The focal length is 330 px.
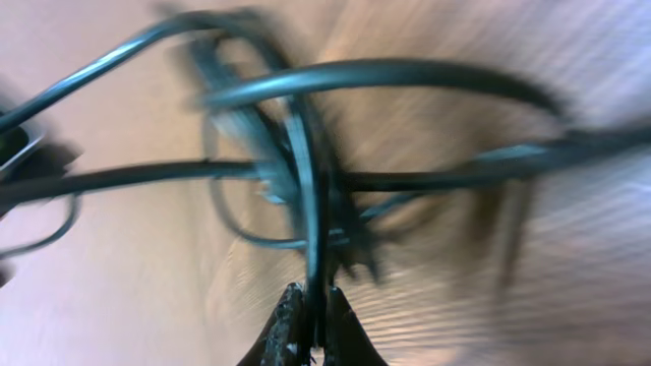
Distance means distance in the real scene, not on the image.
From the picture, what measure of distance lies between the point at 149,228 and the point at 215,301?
0.310 m

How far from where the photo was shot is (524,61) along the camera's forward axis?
0.310 feet

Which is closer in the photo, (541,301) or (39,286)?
(541,301)

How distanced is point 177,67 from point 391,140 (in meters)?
0.614

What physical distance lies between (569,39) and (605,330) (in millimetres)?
74

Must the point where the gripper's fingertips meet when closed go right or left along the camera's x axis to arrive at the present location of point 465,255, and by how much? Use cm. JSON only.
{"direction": "right", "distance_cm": 5.1}

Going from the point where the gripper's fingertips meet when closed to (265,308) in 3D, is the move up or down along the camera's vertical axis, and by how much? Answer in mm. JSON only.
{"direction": "down", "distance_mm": 98}

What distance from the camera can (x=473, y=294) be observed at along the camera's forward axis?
114mm

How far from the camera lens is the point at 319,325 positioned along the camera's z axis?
0.075 metres

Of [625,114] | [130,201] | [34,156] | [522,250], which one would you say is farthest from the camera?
[130,201]

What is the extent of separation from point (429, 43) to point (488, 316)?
10.1 cm

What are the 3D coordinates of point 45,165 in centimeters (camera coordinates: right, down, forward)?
(-14.3, -0.8, 16.8)

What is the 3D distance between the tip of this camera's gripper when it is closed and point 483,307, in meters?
0.058

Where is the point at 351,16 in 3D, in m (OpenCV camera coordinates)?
(0.015, -0.088, 0.174)

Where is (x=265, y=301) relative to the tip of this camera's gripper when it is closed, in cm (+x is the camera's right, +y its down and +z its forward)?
(-5.9, 9.0, 24.8)

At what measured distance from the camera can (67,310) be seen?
2.348 feet

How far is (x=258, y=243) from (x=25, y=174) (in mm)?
222

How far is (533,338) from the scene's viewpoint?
9.6 cm

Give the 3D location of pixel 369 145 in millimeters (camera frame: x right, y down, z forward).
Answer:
(24, -18, 166)

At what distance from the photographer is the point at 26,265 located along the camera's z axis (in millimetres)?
715

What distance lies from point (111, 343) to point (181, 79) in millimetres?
597

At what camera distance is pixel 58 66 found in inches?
22.60

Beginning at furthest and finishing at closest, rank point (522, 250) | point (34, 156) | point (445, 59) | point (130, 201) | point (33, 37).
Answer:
1. point (130, 201)
2. point (33, 37)
3. point (34, 156)
4. point (445, 59)
5. point (522, 250)

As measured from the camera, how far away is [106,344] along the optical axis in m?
0.720

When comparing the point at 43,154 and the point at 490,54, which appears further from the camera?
the point at 43,154

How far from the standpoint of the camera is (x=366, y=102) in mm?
166
